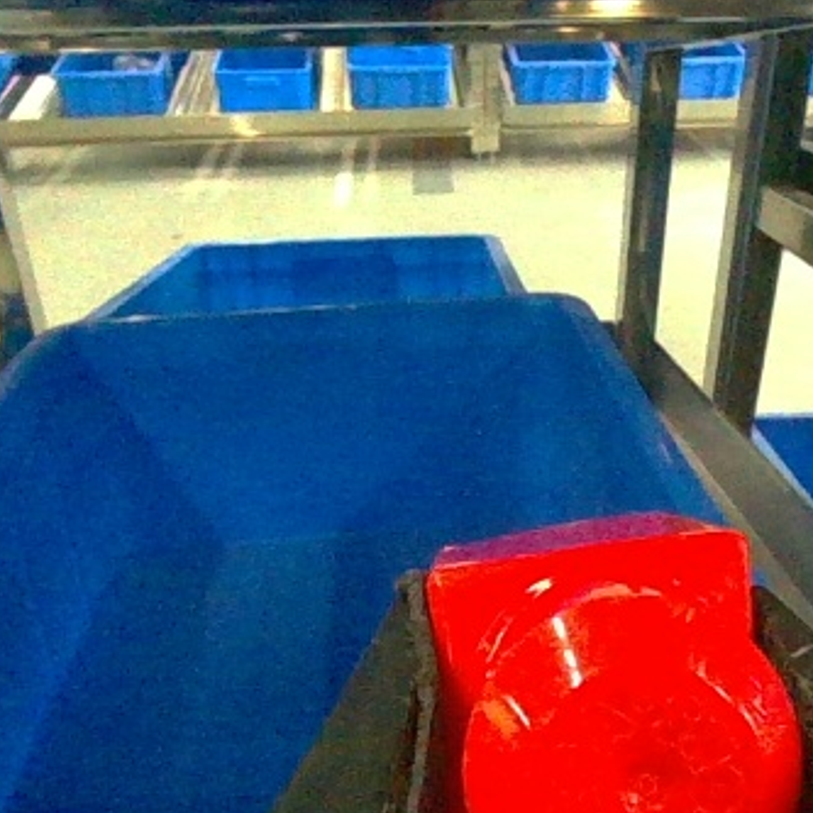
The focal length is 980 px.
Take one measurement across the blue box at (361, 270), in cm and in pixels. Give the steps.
Physical size ≈ 35.0 cm
Endpoints: (136, 283), (509, 262)
Size in the image = √((509 − 136)² + (283 − 262)²) = 374 px
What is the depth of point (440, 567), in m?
0.088
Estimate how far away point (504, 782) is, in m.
0.075
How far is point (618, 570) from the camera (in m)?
0.086
